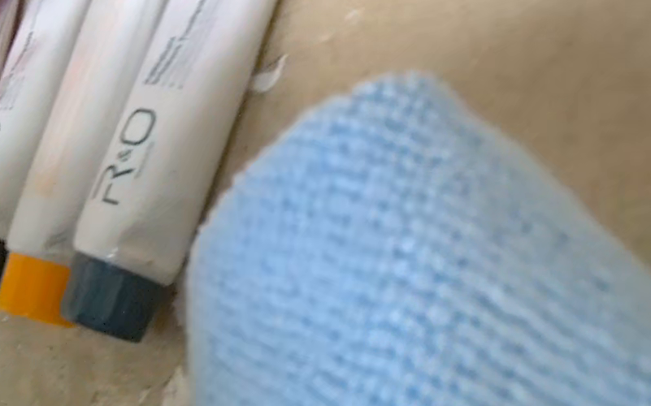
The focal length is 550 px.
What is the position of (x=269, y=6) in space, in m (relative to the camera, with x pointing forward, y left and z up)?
(0.182, 0.018, 0.056)

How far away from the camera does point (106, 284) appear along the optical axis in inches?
6.00

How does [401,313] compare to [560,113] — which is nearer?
[401,313]

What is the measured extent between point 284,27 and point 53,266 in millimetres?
105

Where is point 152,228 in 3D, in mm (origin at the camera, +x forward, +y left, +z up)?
(157, 51, -8)

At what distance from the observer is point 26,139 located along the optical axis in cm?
21.7

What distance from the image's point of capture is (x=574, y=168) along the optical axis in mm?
123

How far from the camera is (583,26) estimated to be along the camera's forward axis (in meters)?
0.13

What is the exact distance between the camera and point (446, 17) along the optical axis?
0.495ft

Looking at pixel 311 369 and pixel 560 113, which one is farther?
pixel 560 113

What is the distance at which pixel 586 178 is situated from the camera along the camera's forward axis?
0.397 feet

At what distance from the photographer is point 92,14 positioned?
22.1 centimetres

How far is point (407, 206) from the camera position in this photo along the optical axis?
0.184 feet

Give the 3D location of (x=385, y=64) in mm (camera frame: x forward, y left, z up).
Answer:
(157, -15, 33)

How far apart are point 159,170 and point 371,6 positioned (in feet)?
0.24

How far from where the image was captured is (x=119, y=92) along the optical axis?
19.2cm

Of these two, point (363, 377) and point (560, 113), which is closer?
point (363, 377)

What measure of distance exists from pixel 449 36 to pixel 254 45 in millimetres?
62

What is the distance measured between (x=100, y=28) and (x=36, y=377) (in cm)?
12.9

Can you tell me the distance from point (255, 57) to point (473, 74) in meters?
0.07
